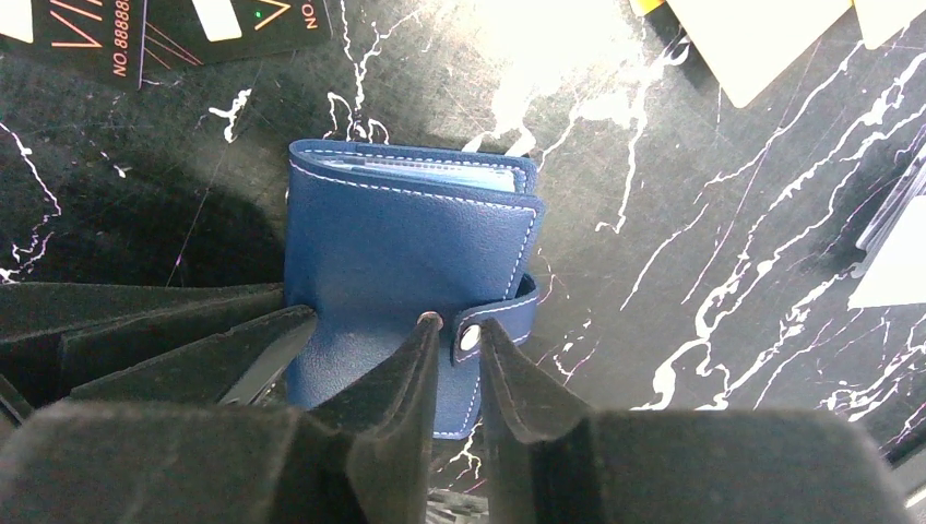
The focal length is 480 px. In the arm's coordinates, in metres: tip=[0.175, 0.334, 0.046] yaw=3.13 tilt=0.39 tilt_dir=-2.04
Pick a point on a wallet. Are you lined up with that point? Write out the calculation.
Wallet: pixel (413, 223)
Going straight down, the gripper lands at: (455, 320)
Gap right in the image: about -0.011 m
Gap up in the image: about 0.034 m
Image right, in the arm's axes = (cos(yaw), sin(yaw)) = (cos(3.13), sin(3.13)) = (-1.000, 0.012)
Image up, in the arm's axes = (-sin(yaw), cos(yaw)) = (-0.012, -1.000)
Move = gap right * image right + gap up * image up = -0.011 * (-1.000, 0.012) + 0.034 * (-0.012, -1.000) = (0.011, -0.034) m
Target = tip + move = (0.175, 0.334) + (0.011, -0.034) = (0.186, 0.300) m
Length of the move = sqrt(0.011^2 + (-0.034)^2) = 0.036 m
Lined up (within 0.02 m)? 0.036 >= 0.02, so no
